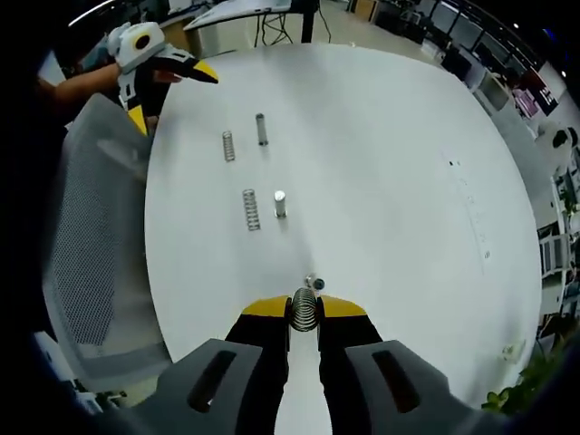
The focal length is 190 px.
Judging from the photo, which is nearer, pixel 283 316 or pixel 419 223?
pixel 283 316

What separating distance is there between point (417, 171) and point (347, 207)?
0.524 ft

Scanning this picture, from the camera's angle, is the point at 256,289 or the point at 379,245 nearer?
the point at 256,289

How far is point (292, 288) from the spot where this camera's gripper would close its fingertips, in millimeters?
95

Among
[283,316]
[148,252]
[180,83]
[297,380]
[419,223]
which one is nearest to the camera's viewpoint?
[283,316]

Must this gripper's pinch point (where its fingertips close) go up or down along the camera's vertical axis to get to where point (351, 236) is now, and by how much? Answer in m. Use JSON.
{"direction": "up", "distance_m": 0.034}

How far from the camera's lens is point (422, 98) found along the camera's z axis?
36.9 centimetres

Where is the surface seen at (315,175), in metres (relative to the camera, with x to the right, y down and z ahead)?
(0.026, -0.056, 0.265)

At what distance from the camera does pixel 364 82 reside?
354 mm

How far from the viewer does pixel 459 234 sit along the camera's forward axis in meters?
0.254

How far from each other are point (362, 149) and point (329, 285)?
21.2 cm

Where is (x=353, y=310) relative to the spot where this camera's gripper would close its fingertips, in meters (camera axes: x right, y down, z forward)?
(0.025, -0.013, -0.038)

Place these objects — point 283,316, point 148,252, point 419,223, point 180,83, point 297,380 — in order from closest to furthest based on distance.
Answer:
point 283,316, point 297,380, point 148,252, point 419,223, point 180,83

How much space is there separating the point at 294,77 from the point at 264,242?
1.145ft

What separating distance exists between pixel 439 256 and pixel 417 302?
8.3 cm

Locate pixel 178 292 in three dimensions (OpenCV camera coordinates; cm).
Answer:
(-15.6, 10.1, 20.3)

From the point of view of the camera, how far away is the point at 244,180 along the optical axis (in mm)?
256

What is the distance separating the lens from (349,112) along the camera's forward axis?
312 mm

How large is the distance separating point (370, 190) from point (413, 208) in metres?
0.080

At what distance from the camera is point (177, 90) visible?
1.052 feet

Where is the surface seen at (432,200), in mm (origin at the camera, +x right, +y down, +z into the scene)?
(231, -24, 269)

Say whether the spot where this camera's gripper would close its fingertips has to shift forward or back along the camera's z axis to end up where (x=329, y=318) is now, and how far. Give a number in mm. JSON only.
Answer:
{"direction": "back", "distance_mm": 42}

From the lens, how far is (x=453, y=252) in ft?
0.797

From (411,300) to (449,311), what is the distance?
98 mm

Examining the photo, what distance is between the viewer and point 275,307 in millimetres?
96

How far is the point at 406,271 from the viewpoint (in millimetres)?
230

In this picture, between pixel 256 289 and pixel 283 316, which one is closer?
pixel 283 316
